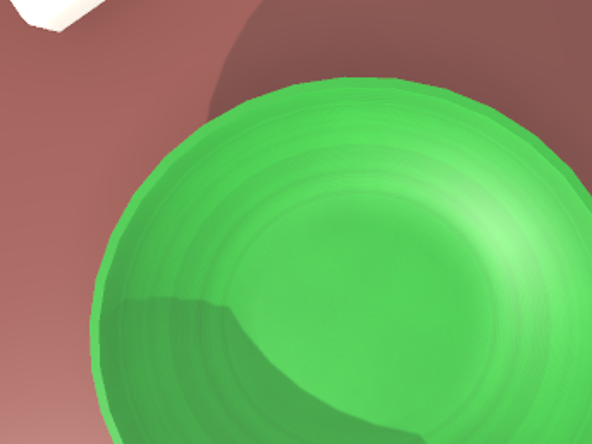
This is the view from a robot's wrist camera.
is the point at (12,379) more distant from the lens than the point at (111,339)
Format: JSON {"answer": true}
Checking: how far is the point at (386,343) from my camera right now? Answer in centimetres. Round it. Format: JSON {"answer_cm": 26}
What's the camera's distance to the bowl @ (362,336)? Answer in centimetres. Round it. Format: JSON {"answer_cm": 26}
